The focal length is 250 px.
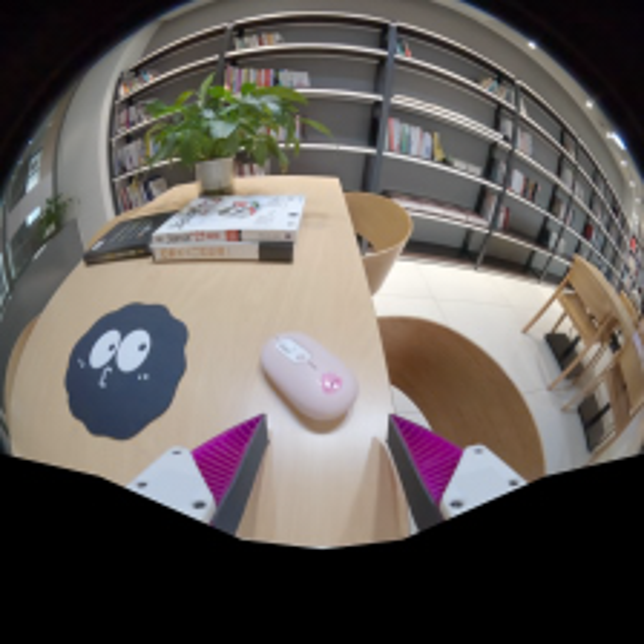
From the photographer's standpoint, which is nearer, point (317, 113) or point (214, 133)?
point (214, 133)

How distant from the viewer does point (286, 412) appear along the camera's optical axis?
21.4 cm

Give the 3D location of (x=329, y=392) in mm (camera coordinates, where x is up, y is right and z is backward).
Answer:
(-56, 5, -193)

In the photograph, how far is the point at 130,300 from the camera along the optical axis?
0.991 feet

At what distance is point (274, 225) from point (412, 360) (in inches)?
12.15

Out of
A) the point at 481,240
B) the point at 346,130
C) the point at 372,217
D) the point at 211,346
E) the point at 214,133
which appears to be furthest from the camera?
the point at 481,240

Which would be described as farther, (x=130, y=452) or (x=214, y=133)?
(x=214, y=133)

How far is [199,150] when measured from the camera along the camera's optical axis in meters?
0.429

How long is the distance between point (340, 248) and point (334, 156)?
171.9 centimetres

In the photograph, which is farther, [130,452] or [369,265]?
[369,265]

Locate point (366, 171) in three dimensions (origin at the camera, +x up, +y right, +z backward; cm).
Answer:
(119.1, 34.9, -172.0)

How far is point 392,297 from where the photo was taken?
161.4 cm

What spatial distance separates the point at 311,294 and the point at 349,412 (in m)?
0.170

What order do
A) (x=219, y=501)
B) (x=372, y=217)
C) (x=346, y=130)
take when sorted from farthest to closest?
1. (x=346, y=130)
2. (x=372, y=217)
3. (x=219, y=501)

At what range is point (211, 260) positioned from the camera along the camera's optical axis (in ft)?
1.259

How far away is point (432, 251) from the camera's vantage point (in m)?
2.065

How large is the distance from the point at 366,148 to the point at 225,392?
1.801 metres

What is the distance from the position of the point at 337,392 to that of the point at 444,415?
259mm

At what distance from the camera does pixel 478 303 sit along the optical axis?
167.0 cm

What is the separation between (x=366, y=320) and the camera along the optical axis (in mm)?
307

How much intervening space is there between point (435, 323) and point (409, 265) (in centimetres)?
174.9

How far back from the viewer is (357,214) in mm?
861

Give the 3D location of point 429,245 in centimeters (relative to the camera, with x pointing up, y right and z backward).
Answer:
(71.1, 100.9, -214.6)
